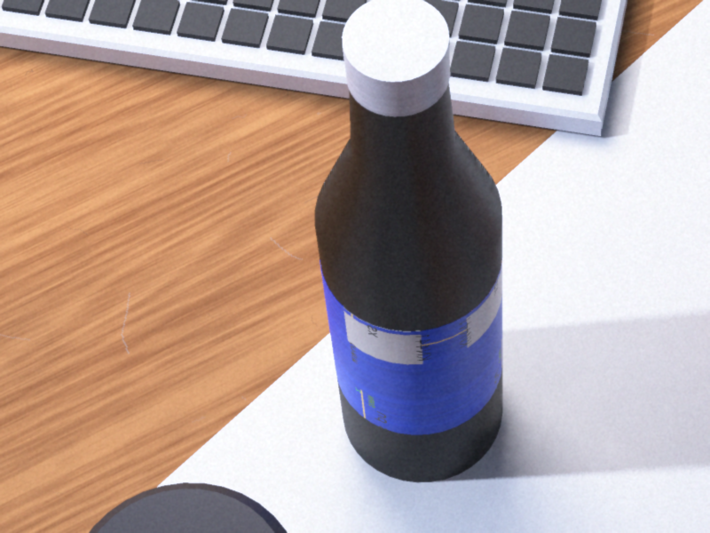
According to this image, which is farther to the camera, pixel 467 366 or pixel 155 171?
pixel 155 171

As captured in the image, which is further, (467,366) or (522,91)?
(522,91)

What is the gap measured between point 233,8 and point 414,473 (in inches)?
8.68

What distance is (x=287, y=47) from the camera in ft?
2.811

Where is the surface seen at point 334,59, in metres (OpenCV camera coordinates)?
(-0.008, -0.084, 0.856)

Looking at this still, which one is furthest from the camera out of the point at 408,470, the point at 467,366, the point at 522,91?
the point at 522,91

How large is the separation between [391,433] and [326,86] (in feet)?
0.580

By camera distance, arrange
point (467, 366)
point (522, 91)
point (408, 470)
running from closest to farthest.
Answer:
1. point (467, 366)
2. point (408, 470)
3. point (522, 91)

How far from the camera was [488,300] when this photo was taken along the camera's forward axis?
0.684m

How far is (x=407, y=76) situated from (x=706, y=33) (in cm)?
31.7

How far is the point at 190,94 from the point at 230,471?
17.3 centimetres

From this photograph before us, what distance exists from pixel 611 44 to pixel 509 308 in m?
0.122

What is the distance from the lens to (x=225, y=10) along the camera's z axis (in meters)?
0.872

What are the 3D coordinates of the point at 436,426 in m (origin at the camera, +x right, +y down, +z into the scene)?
(0.028, 0.056, 0.735)

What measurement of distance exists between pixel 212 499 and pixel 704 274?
9.74 inches

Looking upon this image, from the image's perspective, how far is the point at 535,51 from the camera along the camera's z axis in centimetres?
84.8

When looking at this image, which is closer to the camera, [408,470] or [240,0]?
[408,470]

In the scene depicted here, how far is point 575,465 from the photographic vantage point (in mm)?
773

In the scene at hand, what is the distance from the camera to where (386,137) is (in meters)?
0.607

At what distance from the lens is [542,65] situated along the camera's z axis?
848mm

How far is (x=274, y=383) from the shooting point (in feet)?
2.618

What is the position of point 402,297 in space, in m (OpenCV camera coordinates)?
(0.015, 0.010, 0.656)

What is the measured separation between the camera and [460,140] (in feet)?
2.106
